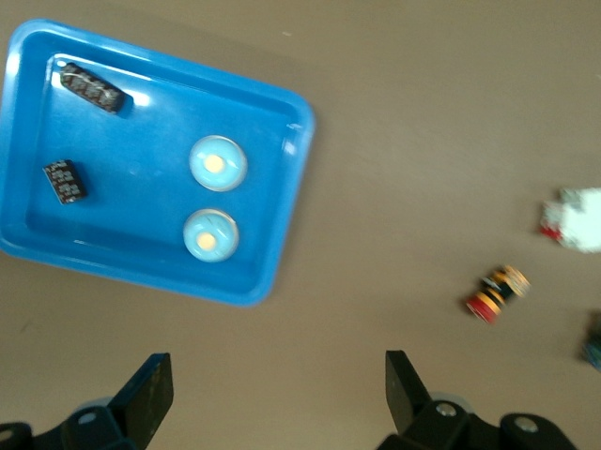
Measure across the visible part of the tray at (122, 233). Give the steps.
True span ≈ 26.6 cm
Opposite edges: (114, 277), (169, 56)
Span in the image = √((169 − 114)² + (277 − 56)²) = 228 px
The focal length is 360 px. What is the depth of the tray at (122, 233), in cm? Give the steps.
Depth = focal length × true span / span in the image = 360 × 26.6 / 228 = 42.0 cm
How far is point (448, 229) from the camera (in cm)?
48.5
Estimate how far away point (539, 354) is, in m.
0.531
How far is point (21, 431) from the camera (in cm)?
9.7
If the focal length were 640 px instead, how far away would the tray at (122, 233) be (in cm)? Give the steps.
Depth = focal length × true span / span in the image = 640 × 26.6 / 228 = 74.7 cm
